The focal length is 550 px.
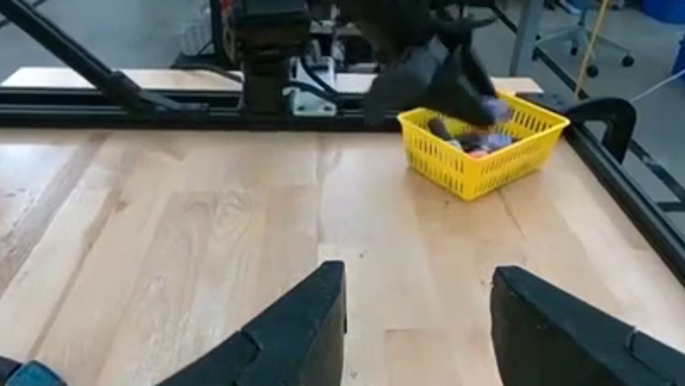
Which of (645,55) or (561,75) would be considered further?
(645,55)

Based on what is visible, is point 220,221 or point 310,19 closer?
point 220,221

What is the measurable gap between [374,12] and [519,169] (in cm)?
25.2

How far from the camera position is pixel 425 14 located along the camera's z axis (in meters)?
0.395

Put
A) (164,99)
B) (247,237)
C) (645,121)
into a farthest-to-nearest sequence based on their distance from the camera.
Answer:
1. (645,121)
2. (164,99)
3. (247,237)

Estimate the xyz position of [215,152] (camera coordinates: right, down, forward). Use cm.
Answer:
(-13.8, -4.5, 60.1)

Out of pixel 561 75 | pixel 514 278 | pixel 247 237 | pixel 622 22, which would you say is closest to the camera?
pixel 514 278

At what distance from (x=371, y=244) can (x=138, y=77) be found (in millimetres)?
444

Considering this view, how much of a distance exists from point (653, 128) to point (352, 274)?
9.103 ft

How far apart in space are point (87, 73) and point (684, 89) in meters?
3.452

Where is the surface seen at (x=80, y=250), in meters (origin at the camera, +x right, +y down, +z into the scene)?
(-0.215, 0.048, 0.456)

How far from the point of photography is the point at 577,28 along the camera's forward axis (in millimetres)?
3381

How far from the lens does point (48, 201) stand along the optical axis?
0.515 metres

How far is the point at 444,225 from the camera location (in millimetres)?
503

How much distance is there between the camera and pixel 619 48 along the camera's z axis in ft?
11.287

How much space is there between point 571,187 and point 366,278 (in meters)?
0.265

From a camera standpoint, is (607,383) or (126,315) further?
(126,315)

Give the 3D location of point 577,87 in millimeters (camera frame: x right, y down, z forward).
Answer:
(1288, -578, 2931)

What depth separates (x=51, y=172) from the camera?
557 mm

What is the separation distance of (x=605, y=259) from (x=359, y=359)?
9.64 inches

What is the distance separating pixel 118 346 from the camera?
0.375 m

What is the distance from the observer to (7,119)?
0.631 meters

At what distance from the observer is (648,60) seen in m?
3.418
